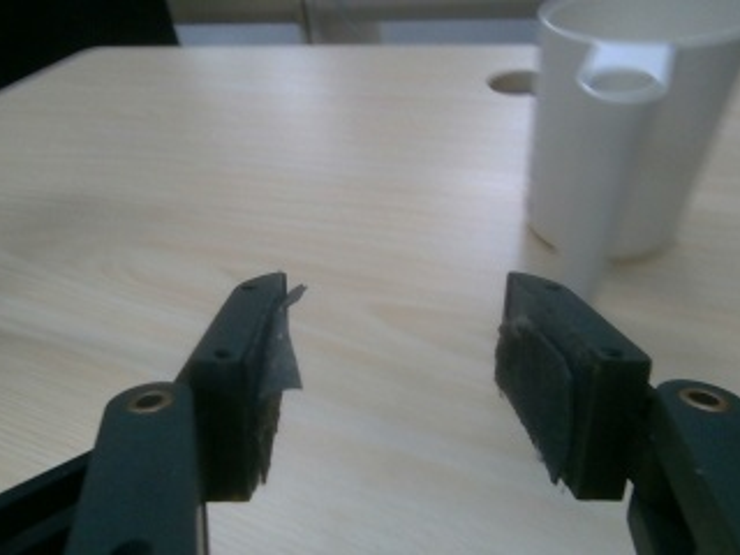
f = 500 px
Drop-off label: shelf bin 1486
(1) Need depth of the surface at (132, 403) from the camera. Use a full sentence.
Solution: From where the picture was taken, the surface at (132, 403) is about 0.06 m away.
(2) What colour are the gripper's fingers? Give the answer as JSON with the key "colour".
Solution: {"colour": "black"}
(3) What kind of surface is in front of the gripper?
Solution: It is a light tabletop with a wood-grain look.
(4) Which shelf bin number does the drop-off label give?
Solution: The label gives shelf bin 1486.
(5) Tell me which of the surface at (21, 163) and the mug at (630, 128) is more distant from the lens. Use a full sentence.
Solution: Of the surface at (21, 163) and the mug at (630, 128), the more remote from the camera is the surface at (21, 163).
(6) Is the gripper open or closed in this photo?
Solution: It is open
